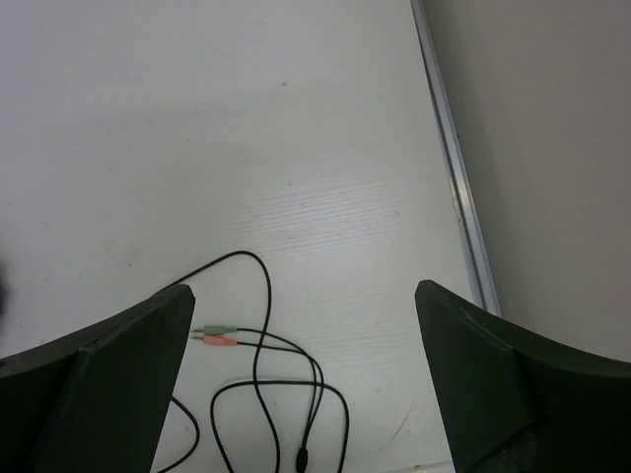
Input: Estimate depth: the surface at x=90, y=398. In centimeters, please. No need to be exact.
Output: 8
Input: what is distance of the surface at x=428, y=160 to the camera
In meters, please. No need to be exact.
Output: 0.44
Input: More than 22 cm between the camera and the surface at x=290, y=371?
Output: Yes
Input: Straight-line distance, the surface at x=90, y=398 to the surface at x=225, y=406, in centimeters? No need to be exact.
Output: 33
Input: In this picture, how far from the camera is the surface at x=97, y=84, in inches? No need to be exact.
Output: 17
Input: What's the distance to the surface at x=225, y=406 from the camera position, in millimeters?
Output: 379
